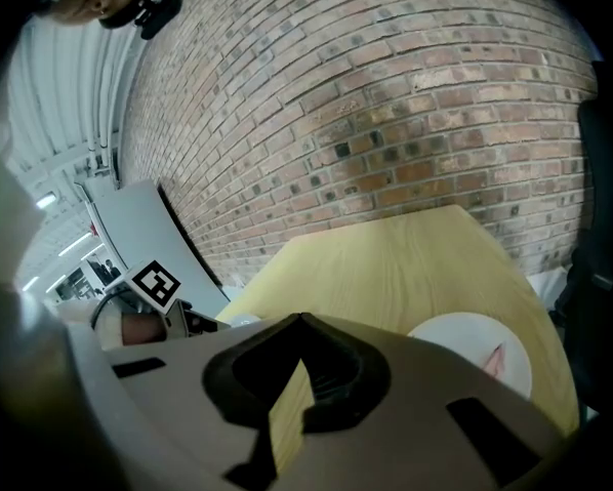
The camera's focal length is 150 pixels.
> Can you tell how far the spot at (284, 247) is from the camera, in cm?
60.2
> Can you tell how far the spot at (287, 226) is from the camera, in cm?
65.6
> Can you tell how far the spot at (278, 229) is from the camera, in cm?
68.6
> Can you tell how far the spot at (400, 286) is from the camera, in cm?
23.3
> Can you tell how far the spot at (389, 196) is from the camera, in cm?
43.4
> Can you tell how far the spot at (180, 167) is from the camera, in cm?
72.6
